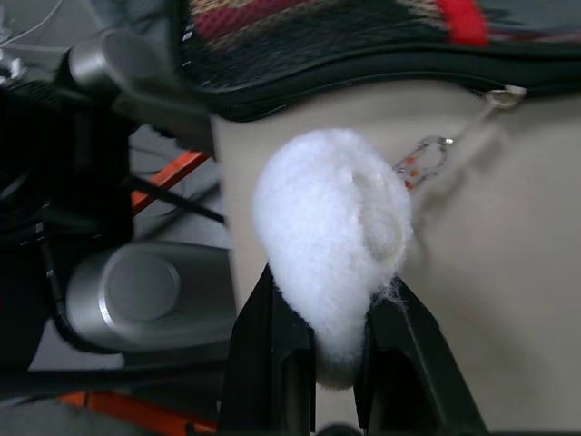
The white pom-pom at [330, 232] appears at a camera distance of 6.4 centimetres.
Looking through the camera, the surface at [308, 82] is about 15.4 centimetres away.
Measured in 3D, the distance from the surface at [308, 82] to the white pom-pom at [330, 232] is 10.9 centimetres.
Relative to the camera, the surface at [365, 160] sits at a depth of 7.4 centimetres.
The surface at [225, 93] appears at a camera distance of 16.2 centimetres.
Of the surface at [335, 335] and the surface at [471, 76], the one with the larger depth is the surface at [471, 76].
